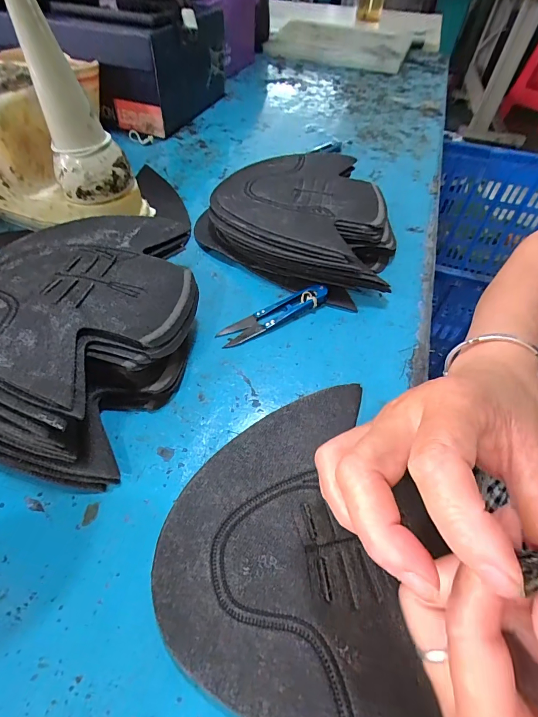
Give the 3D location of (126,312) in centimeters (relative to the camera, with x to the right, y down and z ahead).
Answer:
(-9.9, -3.2, 25.4)

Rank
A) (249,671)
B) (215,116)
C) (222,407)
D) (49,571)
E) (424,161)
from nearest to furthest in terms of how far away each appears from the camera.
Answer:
(249,671) < (49,571) < (222,407) < (424,161) < (215,116)

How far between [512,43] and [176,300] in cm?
216.9

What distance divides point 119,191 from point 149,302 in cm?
15.8

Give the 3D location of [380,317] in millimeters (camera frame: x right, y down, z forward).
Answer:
(100, -37, 329)

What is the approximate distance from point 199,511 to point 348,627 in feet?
0.324

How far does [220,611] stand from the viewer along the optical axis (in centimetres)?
18.7

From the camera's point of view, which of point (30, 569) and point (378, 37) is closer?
point (30, 569)

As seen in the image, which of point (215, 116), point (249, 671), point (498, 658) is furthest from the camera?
point (215, 116)

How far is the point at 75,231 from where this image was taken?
0.307 m

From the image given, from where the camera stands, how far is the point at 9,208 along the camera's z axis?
1.233 ft

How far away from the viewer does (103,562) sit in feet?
0.669

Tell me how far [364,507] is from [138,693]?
146 millimetres

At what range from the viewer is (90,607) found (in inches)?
7.52

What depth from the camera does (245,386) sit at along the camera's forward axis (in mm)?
279

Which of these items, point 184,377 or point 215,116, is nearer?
point 184,377

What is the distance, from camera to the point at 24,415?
20.1 centimetres

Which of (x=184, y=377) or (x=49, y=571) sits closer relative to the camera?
(x=49, y=571)

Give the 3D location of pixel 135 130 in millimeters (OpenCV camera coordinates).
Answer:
(-193, -329, 528)

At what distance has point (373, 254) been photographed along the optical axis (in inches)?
14.50

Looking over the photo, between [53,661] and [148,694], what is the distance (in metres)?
0.049

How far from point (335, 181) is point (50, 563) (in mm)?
409

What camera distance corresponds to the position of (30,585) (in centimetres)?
19.6
